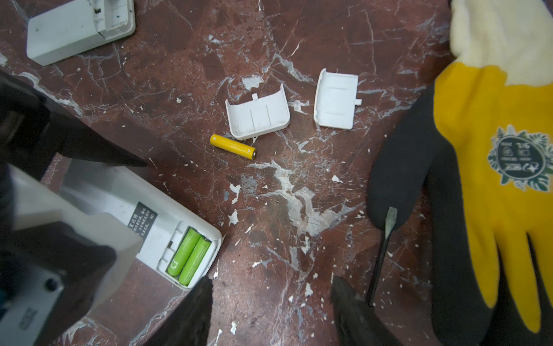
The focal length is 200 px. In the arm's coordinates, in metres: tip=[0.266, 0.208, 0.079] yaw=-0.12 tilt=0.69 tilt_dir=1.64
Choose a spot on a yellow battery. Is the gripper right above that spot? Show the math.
Yellow battery: at (232, 146)
Going straight down, the gripper lands at: (280, 257)
Offset right in the picture: about -0.040 m
Offset up in the picture: about 0.089 m
Picture right, in the arm's axes = (cos(yaw), sin(yaw)) = (cos(-0.12), sin(-0.12)) = (0.993, -0.120)
Picture up, in the arm's axes = (-sin(yaw), cos(yaw)) = (0.120, 0.993)
Move = offset right * picture right + offset up * picture up = -0.040 * (0.993, -0.120) + 0.089 * (0.120, 0.993) = (-0.029, 0.093) m
Target = tip + move = (0.266, 0.208) + (-0.029, 0.093) = (0.237, 0.301) m
Length of the move = sqrt((-0.029)^2 + 0.093^2) = 0.097 m
Lined up (within 0.02 m)? 0.097 >= 0.02, so no
